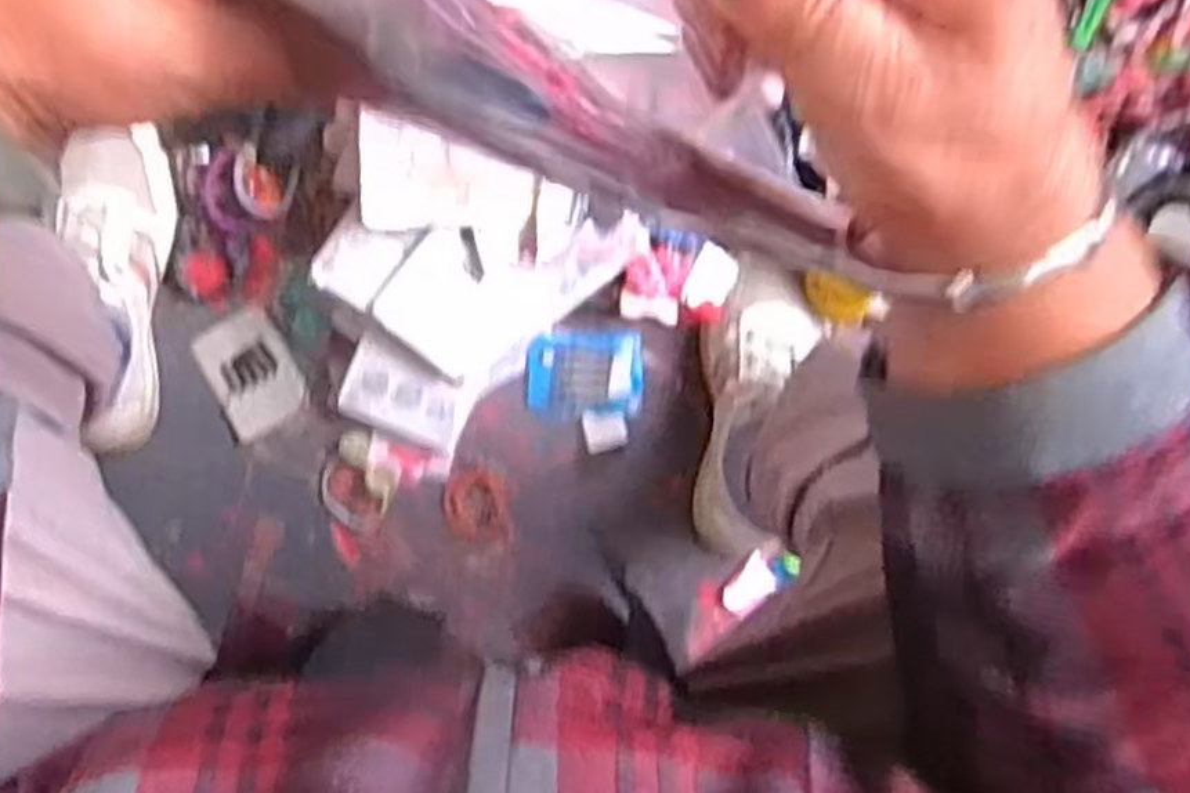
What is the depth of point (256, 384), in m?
0.791
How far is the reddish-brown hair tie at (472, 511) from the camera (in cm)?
81.0
